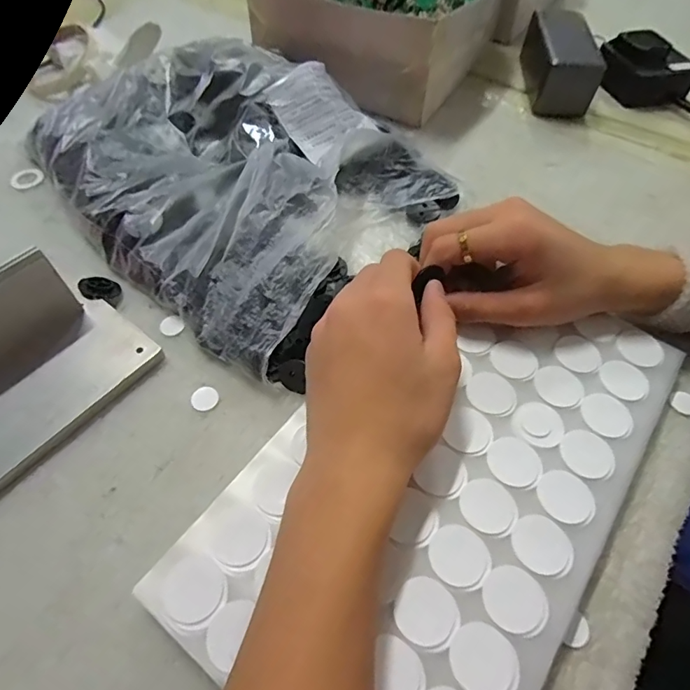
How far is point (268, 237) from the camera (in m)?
0.34
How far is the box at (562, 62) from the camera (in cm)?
47.9
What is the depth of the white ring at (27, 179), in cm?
39.5
